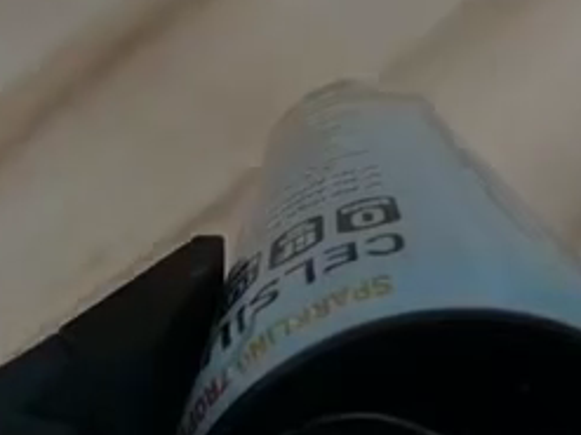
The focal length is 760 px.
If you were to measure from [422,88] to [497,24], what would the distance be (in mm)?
49

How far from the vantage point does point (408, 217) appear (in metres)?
0.091

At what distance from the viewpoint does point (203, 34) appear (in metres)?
0.331

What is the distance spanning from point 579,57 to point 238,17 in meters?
0.170

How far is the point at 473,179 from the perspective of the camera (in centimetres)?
11.2

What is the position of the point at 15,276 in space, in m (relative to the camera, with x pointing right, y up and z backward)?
(-0.117, -0.024, -0.338)

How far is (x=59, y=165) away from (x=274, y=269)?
26.0 centimetres

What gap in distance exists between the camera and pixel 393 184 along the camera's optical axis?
10.4cm

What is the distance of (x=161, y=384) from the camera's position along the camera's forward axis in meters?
0.080

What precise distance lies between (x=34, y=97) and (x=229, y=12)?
0.090m

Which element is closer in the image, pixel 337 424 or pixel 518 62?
pixel 337 424

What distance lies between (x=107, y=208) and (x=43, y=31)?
7.9cm

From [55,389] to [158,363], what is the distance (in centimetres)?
1.3

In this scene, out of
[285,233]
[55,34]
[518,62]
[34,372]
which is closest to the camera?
[34,372]

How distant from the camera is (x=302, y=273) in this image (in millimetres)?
86

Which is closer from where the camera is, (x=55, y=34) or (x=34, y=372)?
(x=34, y=372)

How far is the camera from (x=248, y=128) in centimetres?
34.2

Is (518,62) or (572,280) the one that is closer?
(572,280)

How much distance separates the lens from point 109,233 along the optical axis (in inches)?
13.43

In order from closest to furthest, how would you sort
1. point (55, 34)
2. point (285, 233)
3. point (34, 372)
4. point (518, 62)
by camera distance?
1. point (34, 372)
2. point (285, 233)
3. point (55, 34)
4. point (518, 62)

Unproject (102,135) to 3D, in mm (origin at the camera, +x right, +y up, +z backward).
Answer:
(-80, 36, -332)

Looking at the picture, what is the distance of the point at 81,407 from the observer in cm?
6.4

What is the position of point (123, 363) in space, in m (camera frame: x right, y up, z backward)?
(-0.015, -0.013, -0.072)
